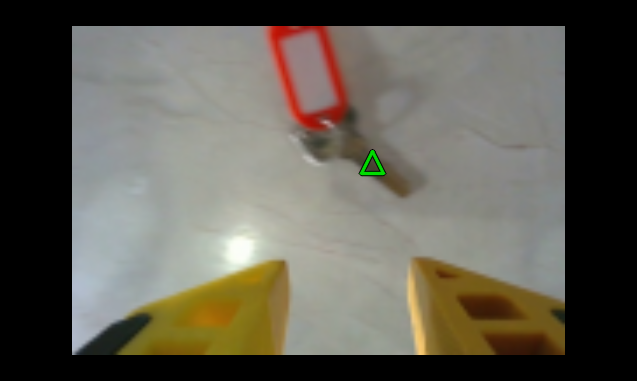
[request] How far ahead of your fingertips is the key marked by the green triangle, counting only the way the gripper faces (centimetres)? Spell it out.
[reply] Five centimetres.
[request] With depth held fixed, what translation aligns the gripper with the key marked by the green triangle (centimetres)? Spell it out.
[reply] One centimetre right; one centimetre up.
